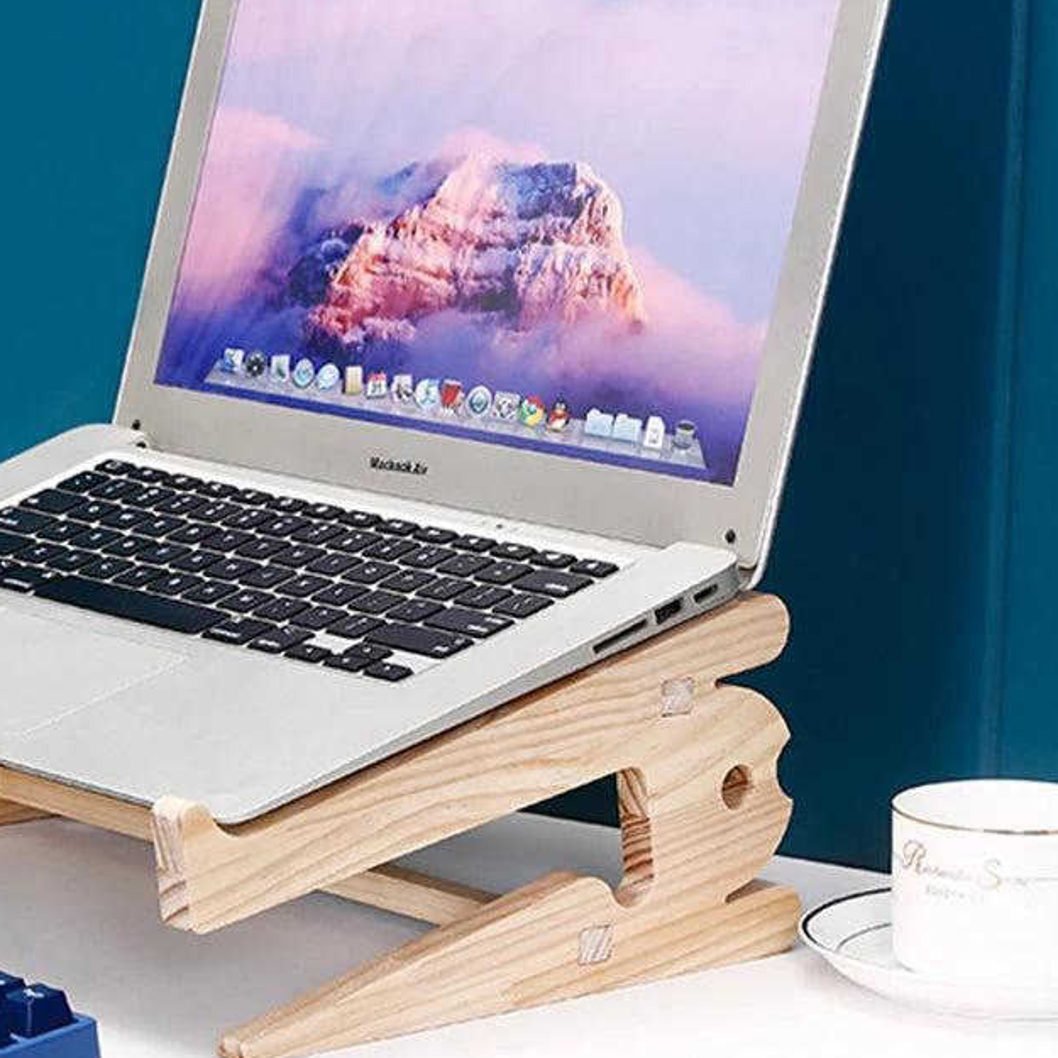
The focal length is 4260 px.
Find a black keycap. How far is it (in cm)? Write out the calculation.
Position in the image: (129, 605)
Opposite edges: (38, 595), (217, 615)
Size in the image = sqrt((217 - 38)**2 + (615 - 595)**2) = 180 px
Actual size ~ 5.7 cm
Depth = focal length * actual size / size in the image = 4260 * 5.7 / 180 = 134.9 cm
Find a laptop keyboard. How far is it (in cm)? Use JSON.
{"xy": [256, 567], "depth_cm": 135.6}
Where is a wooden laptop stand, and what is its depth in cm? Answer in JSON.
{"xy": [371, 825], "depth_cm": 122.1}
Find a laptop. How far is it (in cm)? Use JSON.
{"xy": [390, 347], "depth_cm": 141.6}
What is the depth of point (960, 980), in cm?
125.7
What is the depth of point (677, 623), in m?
1.30
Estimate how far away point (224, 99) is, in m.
1.48
